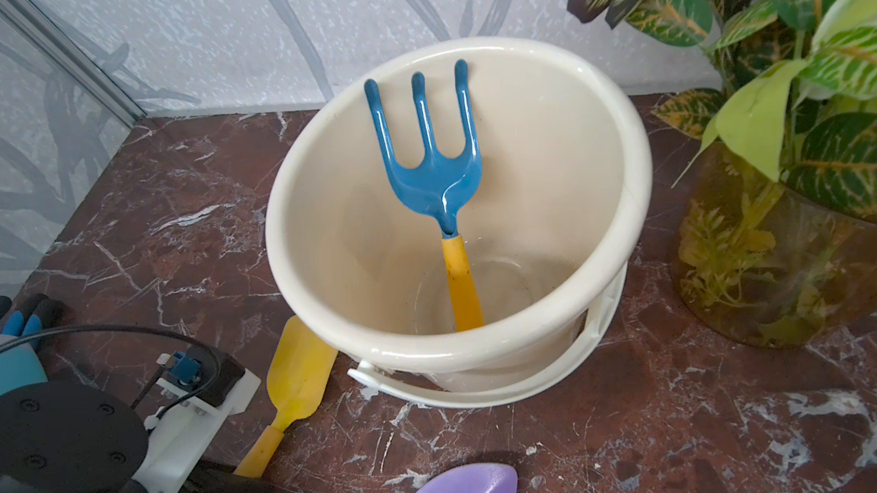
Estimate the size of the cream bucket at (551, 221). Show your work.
True span: about 22.1 cm
Edge pixels: (398, 397), (510, 38)
Span in the image = sqrt((510 - 398)^2 + (397 - 38)^2) = 376 px
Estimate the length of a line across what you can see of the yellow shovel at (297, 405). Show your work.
True span: about 4.5 cm
Edge pixels: (269, 396), (314, 411)
Span in the image = sqrt((314 - 269)^2 + (411 - 396)^2) = 47 px
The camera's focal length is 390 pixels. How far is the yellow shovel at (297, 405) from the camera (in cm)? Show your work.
Depth = focal length * true span / span in the image = 390 * 4.5 / 47 = 37.3 cm
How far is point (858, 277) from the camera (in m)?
0.216
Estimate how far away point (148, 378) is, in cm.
42.0
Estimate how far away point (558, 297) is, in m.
0.170
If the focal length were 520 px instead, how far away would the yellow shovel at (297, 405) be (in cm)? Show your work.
Depth = focal length * true span / span in the image = 520 * 4.5 / 47 = 49.8 cm
